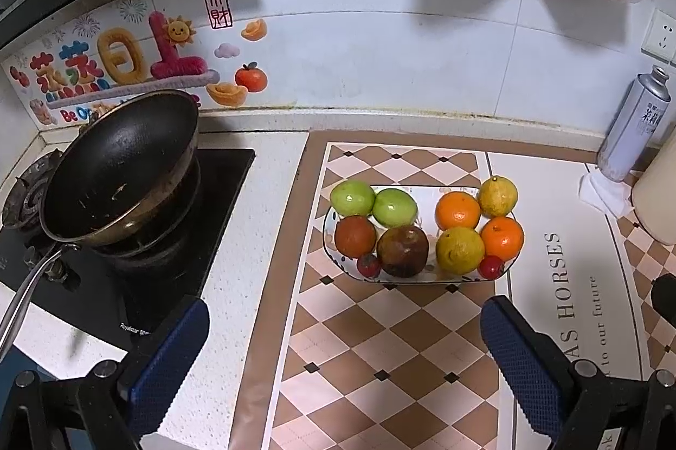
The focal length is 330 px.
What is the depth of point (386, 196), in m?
0.437
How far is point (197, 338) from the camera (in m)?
0.087
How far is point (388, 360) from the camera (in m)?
0.356
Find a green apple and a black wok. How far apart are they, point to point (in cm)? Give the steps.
Green apple: at (396, 207), depth ≈ 43.0 cm
Black wok: at (124, 166), depth ≈ 50.5 cm
Gap across the image ≈ 46.6 cm
Depth gap = 50.5 - 43.0 = 7.5 cm
Distance = sqrt(gap across the image^2 + depth gap^2) = sqrt(46.6^2 + 7.5^2) = 47.2 cm
